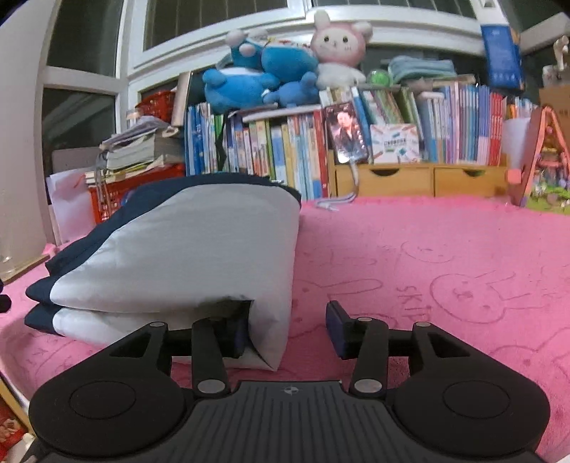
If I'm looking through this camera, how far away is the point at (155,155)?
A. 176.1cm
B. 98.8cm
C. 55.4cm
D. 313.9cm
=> C
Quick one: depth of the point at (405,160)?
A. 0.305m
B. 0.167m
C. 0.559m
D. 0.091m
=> C
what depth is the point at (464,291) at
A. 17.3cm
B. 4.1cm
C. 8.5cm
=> A
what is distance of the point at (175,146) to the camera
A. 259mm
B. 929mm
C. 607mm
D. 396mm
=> C
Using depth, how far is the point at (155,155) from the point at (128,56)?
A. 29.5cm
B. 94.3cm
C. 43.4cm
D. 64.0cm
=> D
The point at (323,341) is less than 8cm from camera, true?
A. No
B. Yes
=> A
